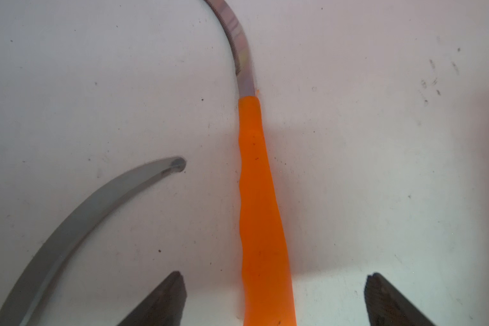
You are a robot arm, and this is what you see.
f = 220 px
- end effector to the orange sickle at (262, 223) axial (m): 0.038
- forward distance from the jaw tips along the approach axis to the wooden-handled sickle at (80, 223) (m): 0.038
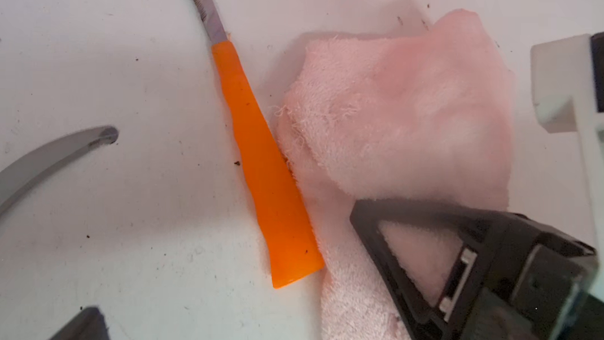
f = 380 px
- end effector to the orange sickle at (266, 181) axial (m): 0.123
